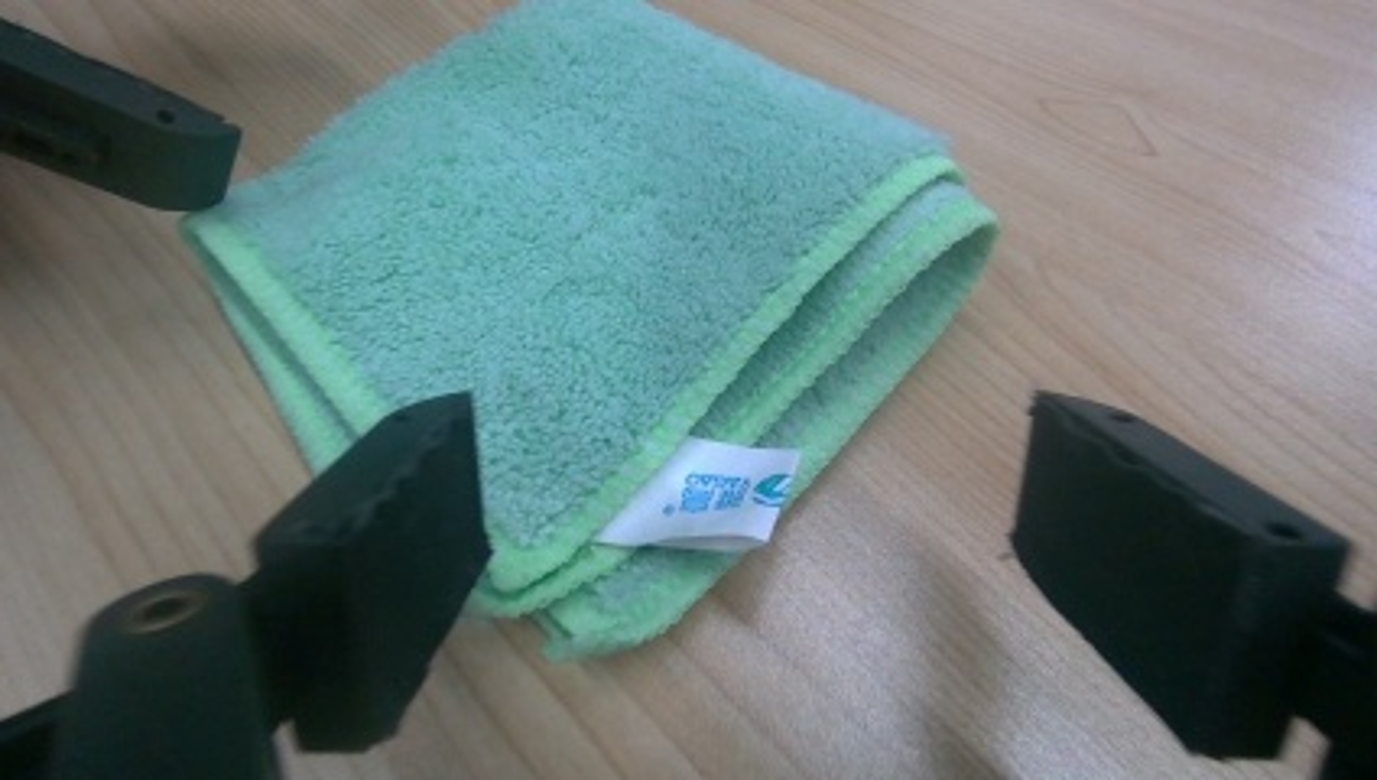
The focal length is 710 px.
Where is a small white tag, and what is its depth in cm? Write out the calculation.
Pixel: (709, 502)
Endpoints: (695, 546), (702, 439)
Apparent span = √((702 − 695)² + (546 − 439)²) = 107 px
Real span ≈ 1.8 cm
Depth = focal length × real span ÷ apparent span = 710 × 1.8 ÷ 107 = 11.9 cm
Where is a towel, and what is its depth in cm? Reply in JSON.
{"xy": [608, 232], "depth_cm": 14.1}
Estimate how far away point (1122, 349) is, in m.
0.144
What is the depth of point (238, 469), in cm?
14.2
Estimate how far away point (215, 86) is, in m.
0.213
